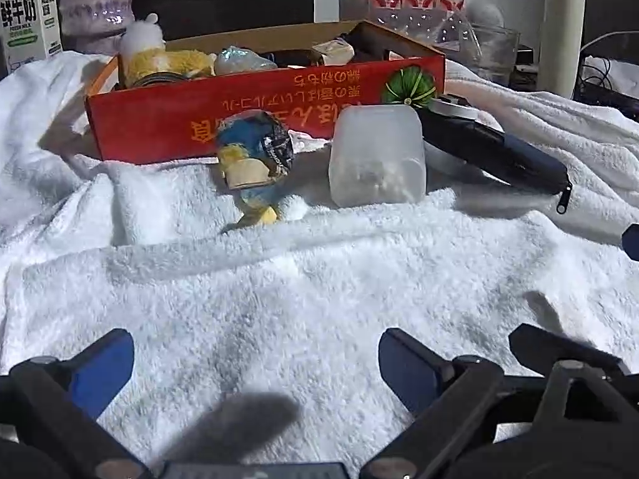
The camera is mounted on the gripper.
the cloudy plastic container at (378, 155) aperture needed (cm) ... 6.3
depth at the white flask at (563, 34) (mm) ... 537
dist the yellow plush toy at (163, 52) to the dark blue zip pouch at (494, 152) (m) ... 0.379
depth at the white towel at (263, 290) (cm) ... 24.9
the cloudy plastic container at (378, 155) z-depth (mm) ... 291
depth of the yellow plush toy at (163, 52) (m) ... 0.507
